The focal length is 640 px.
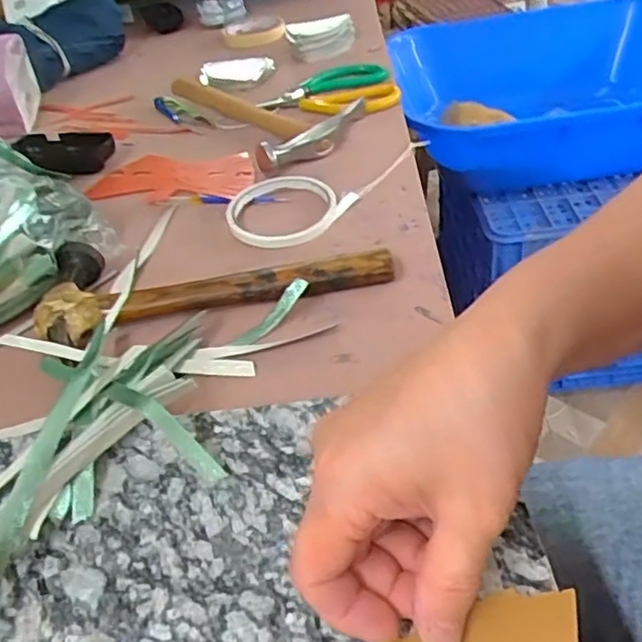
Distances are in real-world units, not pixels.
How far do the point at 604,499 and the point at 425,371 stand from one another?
0.247 meters

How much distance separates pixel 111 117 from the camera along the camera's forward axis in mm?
743

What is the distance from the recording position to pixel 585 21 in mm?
1316

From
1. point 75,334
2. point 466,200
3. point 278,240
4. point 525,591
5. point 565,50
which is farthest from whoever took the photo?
point 565,50

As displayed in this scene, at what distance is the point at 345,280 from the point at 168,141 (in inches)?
13.28

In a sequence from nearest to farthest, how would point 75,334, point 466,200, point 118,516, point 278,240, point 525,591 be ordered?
point 525,591
point 118,516
point 75,334
point 278,240
point 466,200

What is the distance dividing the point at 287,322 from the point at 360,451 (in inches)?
8.20

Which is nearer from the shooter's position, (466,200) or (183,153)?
(183,153)

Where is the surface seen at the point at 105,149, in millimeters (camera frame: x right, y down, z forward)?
(-209, -167, 621)

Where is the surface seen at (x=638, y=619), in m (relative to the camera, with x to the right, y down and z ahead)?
(0.182, 0.171, 0.366)

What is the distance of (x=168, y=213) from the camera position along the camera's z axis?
1.805 feet

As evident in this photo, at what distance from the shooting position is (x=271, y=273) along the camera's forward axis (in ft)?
1.411

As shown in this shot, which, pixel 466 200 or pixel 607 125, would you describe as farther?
pixel 466 200

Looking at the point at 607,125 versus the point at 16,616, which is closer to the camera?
the point at 16,616

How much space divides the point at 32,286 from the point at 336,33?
0.552 m

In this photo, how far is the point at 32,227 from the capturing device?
0.437 metres

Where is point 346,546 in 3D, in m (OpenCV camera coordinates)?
(0.009, 0.078, 0.221)

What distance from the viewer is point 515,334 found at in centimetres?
22.4

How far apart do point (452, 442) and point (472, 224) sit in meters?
1.006

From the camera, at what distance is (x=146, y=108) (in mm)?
760

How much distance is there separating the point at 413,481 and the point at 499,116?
1.128m

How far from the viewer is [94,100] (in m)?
0.785

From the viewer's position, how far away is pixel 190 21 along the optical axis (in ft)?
3.225
